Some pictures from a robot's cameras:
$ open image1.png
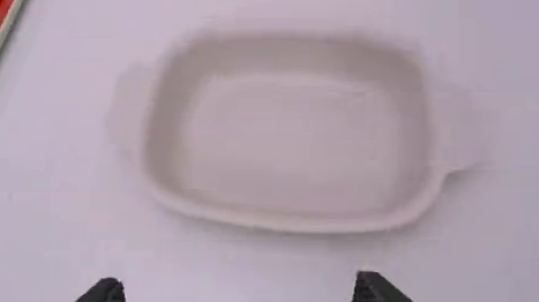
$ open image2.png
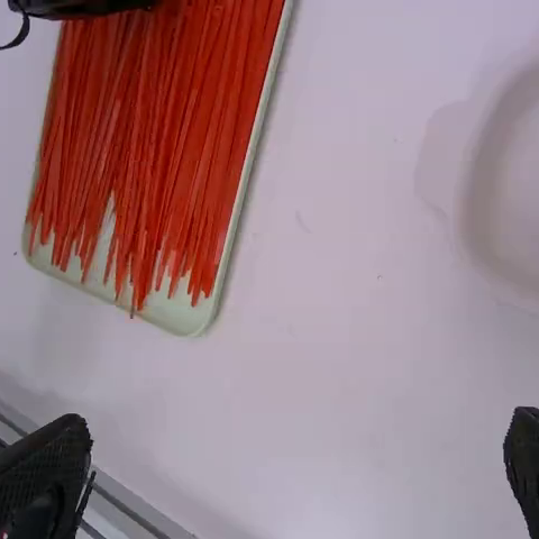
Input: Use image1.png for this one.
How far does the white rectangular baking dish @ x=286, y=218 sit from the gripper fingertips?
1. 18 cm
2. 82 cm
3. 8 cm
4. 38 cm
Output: 1
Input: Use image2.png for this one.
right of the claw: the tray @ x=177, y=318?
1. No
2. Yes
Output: 1
